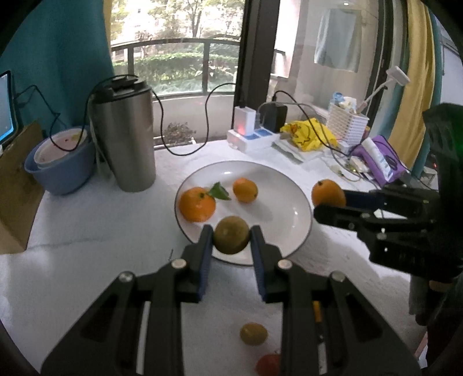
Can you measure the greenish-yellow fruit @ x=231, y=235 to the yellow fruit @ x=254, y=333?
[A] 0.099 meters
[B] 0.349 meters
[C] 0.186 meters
A
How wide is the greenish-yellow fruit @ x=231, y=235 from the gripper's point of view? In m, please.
0.024 meters
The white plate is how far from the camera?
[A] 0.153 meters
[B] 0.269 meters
B
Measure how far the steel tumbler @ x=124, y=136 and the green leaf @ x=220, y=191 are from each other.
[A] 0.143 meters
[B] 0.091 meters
A
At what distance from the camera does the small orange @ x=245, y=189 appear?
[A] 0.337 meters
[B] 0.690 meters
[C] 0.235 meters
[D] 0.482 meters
C
